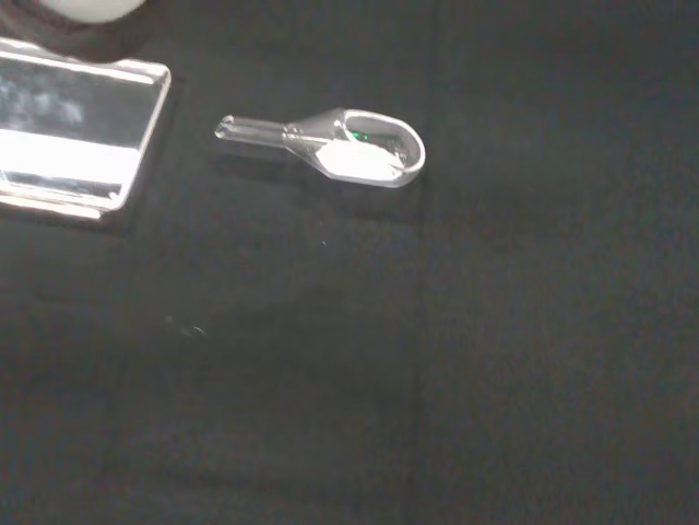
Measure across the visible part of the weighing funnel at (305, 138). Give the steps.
True size ~ 11.1 cm
Edges: (217, 126), (425, 156)
Size in the image = sqrt((425 - 217)**2 + (156 - 126)**2) = 210 px
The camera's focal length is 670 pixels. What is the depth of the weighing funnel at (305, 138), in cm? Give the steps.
Distance = focal length * true size / size in the image = 670 * 11.1 / 210 = 35.4 cm
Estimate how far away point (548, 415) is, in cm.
29.3
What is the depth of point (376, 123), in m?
0.355
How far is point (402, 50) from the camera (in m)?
0.404
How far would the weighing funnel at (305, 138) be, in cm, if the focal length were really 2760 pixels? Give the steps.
Distance = focal length * true size / size in the image = 2760 * 11.1 / 210 = 145.9 cm
